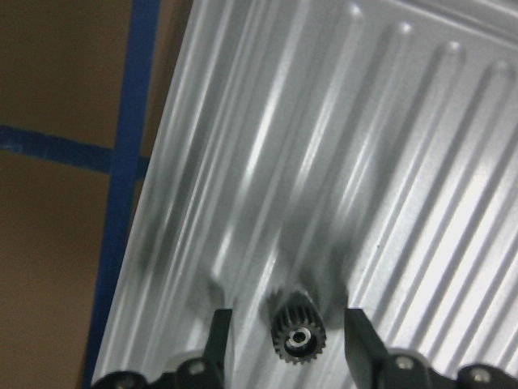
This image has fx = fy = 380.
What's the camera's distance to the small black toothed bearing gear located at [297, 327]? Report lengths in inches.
Around 5.8 in.
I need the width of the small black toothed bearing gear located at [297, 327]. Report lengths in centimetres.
2.0 cm
